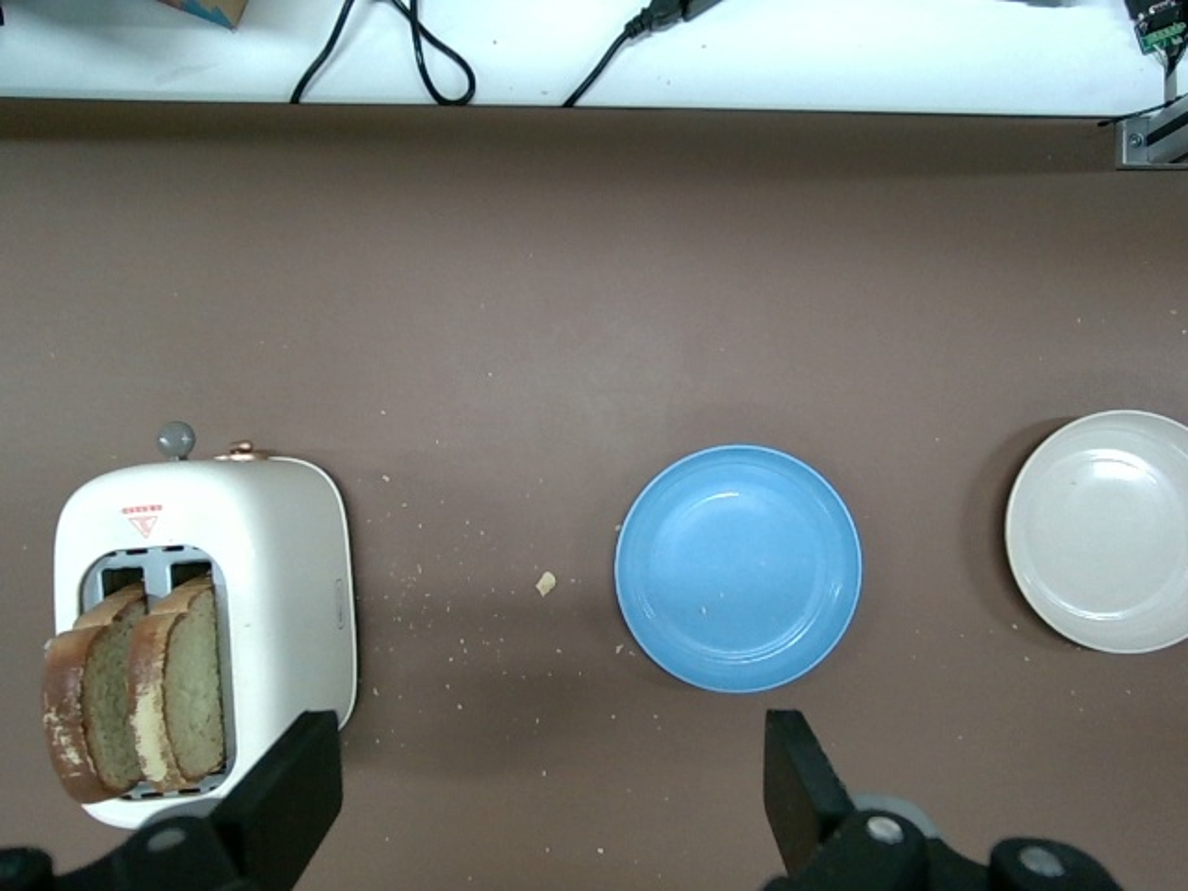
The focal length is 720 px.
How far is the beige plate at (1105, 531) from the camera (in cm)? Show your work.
True size ≈ 19.2 cm
Opposite edges: (1096, 414), (1096, 648)
Size in the image = 648 − 414 = 234 px
Depth = focal length × true size ÷ size in the image = 720 × 19.2 ÷ 234 = 59.1 cm
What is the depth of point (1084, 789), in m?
0.598
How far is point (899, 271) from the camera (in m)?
0.604
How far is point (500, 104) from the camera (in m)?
0.608
